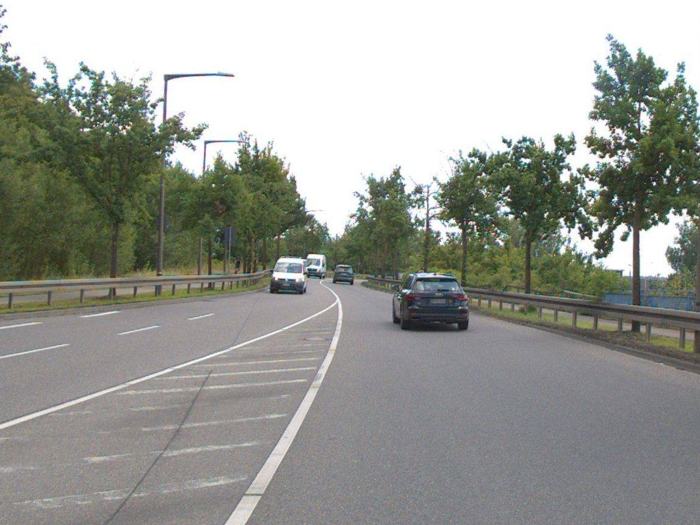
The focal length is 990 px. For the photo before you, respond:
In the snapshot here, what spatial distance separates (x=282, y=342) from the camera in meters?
21.4

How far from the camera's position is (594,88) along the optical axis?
22.6 metres

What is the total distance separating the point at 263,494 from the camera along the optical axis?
22.9ft

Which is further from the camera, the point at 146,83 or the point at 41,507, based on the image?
the point at 146,83

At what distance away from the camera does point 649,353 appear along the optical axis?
58.8ft

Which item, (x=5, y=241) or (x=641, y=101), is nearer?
(x=641, y=101)

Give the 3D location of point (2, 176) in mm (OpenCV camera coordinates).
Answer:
(-13070, -3098, 38392)

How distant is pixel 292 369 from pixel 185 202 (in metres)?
31.8

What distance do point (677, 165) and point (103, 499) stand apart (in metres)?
17.3

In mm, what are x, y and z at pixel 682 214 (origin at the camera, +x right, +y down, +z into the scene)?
(7292, -1010, 21136)

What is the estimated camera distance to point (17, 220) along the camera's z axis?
39.1 metres

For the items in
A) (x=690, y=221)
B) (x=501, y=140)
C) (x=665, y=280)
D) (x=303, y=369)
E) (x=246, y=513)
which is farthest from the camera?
(x=501, y=140)

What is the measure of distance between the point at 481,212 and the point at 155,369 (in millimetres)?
32211

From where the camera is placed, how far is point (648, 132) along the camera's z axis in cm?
2239

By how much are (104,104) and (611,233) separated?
59.0 ft

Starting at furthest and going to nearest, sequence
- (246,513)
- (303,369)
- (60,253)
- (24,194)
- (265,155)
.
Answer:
(265,155) → (60,253) → (24,194) → (303,369) → (246,513)

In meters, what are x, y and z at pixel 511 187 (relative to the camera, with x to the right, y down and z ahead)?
(5.63, -2.52, 34.16)

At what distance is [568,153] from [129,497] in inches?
1178

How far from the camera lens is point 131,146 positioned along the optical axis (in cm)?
3449

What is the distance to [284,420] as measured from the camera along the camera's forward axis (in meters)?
10.5

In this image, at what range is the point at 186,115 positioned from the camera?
3659 centimetres

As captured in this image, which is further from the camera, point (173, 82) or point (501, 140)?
point (173, 82)

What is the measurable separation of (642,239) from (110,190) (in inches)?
765
